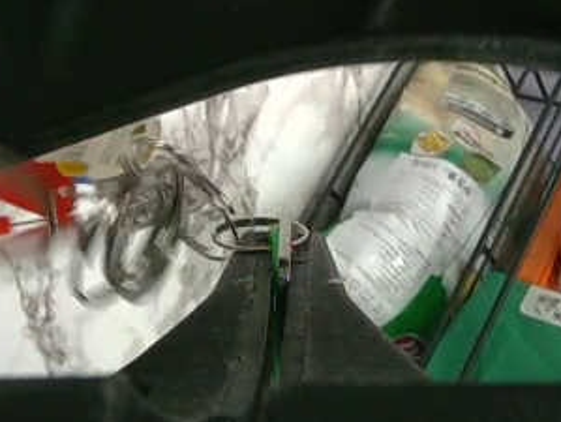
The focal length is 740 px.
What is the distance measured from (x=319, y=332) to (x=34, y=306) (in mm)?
349

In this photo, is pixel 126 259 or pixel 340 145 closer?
pixel 126 259

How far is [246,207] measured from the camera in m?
0.507

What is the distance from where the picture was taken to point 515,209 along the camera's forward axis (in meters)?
0.493

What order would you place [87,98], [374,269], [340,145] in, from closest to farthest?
1. [87,98]
2. [374,269]
3. [340,145]

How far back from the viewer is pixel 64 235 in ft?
1.349

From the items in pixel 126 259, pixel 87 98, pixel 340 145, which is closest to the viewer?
pixel 87 98

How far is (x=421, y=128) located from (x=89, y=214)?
0.250m

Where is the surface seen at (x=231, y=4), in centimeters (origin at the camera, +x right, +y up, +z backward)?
(-0.6, 2.7, -9.3)

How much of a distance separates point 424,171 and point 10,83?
1.403 feet

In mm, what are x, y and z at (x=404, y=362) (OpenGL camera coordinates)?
(14, -17, -85)

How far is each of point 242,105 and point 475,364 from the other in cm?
21.5

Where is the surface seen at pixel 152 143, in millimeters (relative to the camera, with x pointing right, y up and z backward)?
(-75, 40, -435)

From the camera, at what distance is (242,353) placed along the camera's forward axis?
0.088 m

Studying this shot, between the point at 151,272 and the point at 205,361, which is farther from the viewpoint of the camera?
the point at 151,272

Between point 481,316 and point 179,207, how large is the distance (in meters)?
0.198

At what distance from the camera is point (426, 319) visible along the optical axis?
0.493 metres

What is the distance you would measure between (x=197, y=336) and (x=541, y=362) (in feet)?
1.211

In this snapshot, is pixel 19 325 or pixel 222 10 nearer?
pixel 222 10

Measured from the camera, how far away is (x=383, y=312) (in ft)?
1.597

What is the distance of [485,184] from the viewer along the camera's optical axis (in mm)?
511

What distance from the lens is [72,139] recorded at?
0.359 ft

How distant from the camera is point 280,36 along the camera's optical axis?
0.093 meters
